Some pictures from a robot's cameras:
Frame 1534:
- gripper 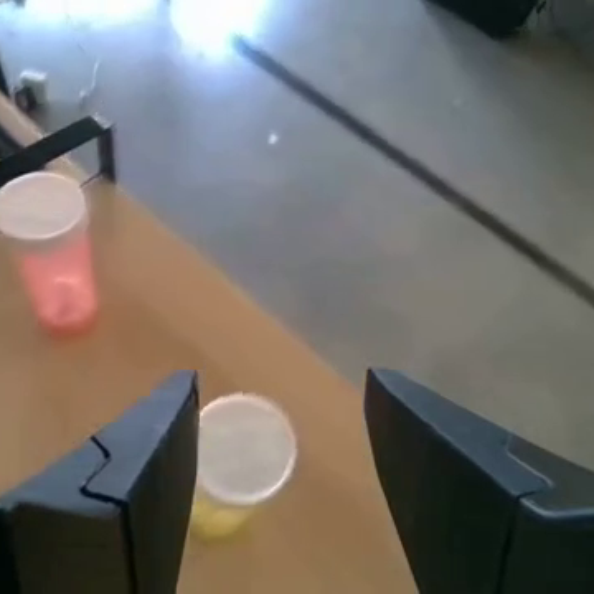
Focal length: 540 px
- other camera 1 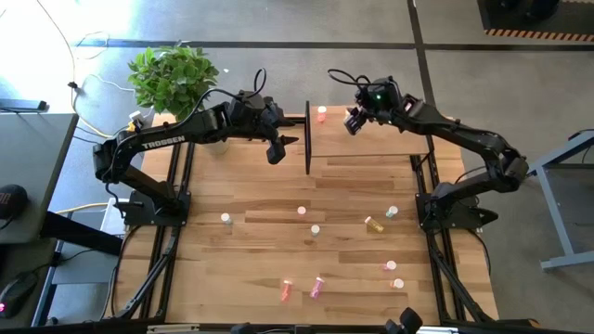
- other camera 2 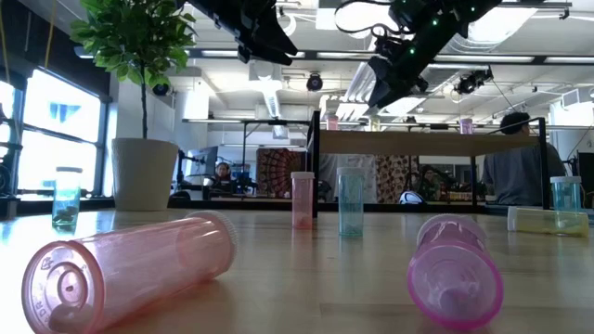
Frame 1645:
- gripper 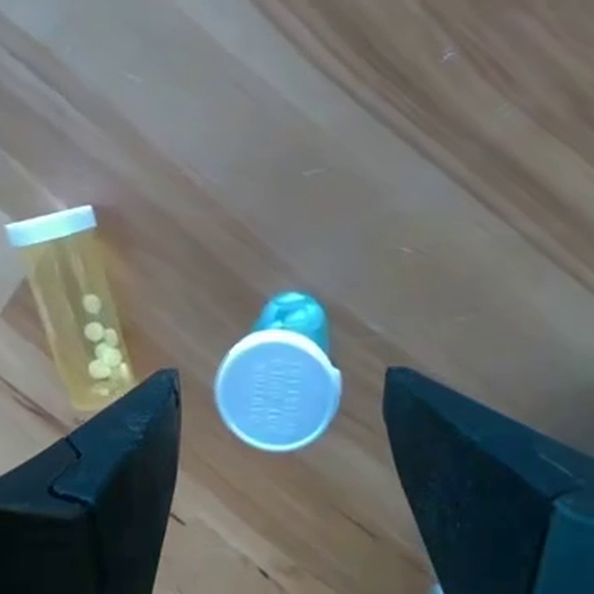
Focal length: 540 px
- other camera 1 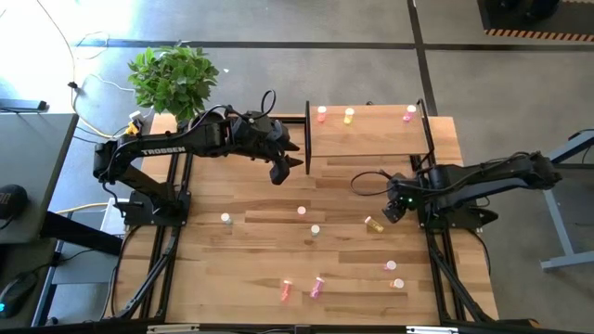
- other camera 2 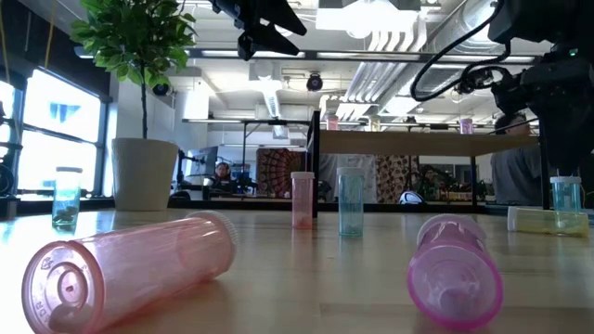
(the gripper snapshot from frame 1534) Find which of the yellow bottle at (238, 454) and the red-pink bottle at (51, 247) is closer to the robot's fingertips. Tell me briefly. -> Pretty sure it's the yellow bottle.
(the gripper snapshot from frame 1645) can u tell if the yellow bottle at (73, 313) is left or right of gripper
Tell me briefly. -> Left, no doubt.
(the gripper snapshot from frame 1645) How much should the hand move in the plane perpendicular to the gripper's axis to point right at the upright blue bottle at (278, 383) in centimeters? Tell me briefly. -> It needs 0.3 cm to the left and 0.1 cm up.
